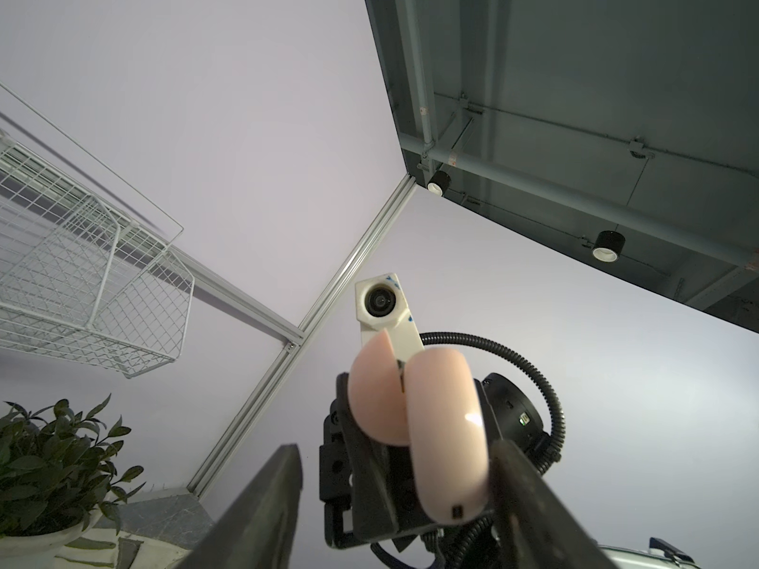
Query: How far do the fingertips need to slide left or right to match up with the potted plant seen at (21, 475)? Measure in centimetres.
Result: 33 centimetres to the left.
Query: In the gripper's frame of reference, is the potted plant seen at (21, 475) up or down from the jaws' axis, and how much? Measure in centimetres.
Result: 19 centimetres down.
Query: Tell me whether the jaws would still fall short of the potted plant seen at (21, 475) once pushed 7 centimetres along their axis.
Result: yes
